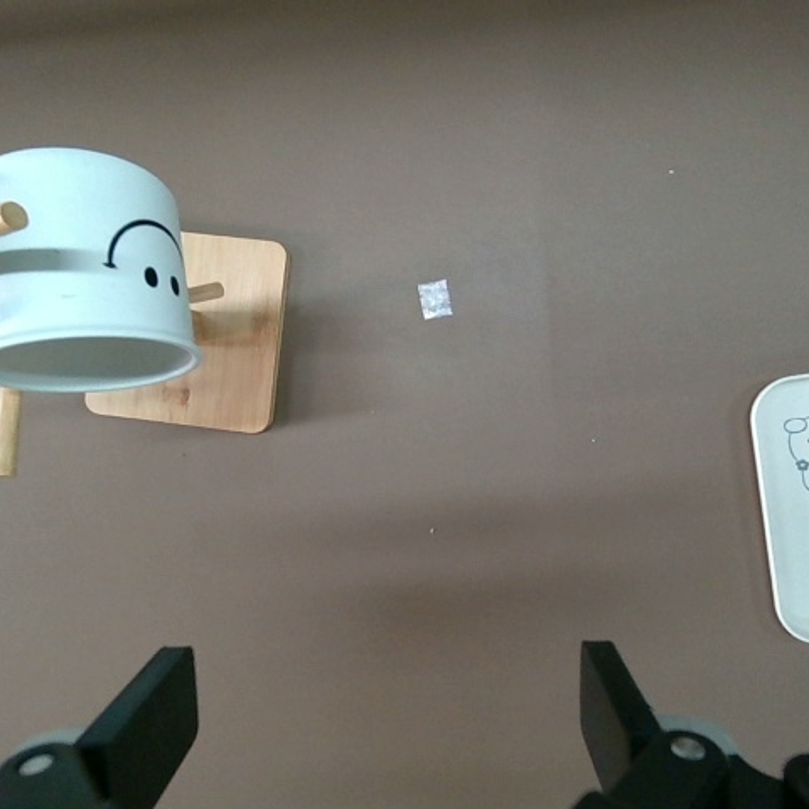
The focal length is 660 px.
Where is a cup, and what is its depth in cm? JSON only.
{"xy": [80, 270], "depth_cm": 26.3}
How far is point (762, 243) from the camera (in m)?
0.526
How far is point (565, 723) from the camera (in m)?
0.551
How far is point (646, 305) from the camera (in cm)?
53.3
